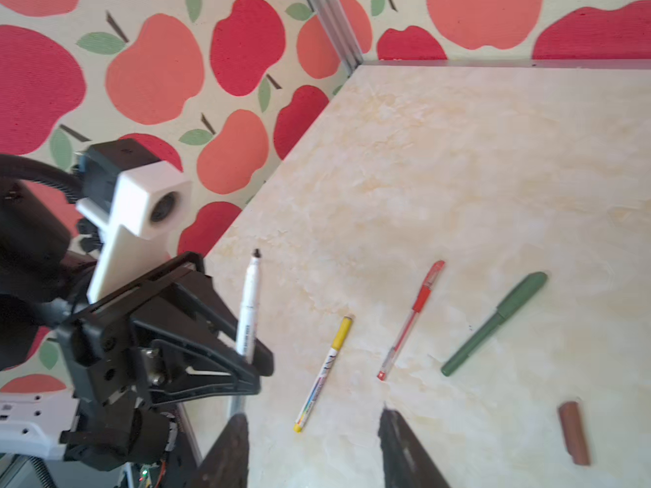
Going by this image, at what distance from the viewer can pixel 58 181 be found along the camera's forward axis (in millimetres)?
156

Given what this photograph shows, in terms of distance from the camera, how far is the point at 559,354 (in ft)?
1.017

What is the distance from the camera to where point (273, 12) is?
0.674 m

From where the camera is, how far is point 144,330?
168mm

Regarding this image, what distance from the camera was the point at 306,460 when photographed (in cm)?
37.4

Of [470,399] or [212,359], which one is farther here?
[470,399]

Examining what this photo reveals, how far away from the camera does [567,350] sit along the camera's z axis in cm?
30.9

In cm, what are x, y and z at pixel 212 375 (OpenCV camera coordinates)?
(-6.3, 6.8, 17.9)

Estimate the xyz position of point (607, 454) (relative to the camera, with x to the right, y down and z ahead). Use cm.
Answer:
(21.6, 15.2, 26.4)

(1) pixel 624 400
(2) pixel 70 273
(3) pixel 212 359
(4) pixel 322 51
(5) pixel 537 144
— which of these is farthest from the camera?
(4) pixel 322 51

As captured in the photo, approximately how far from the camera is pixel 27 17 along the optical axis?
1.509 ft

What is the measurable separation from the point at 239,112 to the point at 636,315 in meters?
0.687

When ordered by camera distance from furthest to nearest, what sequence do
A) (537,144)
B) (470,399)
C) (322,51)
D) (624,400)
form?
(322,51)
(537,144)
(470,399)
(624,400)

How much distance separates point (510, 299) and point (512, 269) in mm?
39

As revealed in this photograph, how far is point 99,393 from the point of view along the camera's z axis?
16.2cm

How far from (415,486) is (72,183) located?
0.187m

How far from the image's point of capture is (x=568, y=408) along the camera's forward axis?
28.2cm

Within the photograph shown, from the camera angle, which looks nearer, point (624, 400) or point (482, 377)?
point (624, 400)

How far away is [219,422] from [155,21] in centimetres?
62.1

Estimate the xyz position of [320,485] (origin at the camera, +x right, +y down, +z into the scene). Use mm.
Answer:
(-6, 242, 352)

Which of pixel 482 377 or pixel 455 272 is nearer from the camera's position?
pixel 482 377

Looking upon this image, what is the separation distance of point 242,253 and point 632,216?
0.553m

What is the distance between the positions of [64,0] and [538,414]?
0.777 m
